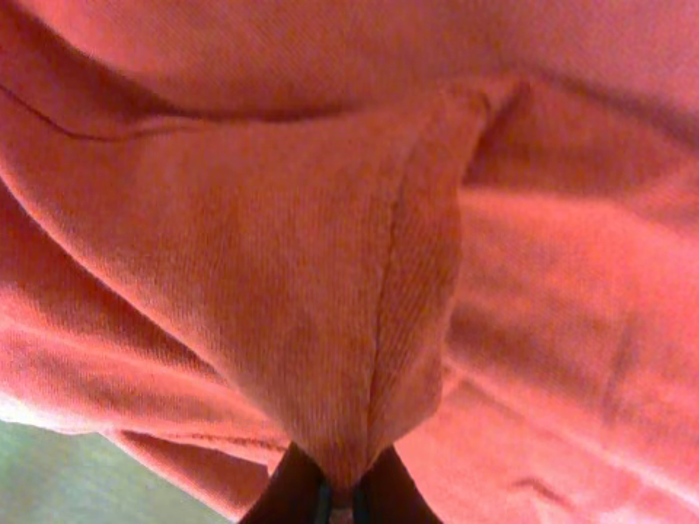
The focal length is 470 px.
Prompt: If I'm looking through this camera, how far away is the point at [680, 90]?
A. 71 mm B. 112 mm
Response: A.

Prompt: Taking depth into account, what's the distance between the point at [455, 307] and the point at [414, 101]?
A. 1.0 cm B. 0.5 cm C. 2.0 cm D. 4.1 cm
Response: D.

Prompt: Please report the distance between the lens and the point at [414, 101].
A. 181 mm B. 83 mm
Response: B.

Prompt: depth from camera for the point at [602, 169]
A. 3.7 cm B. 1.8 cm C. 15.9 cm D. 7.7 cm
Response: D.

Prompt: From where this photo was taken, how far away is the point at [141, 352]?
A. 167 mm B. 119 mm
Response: B.

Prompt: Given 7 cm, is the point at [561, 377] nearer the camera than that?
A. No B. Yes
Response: A.

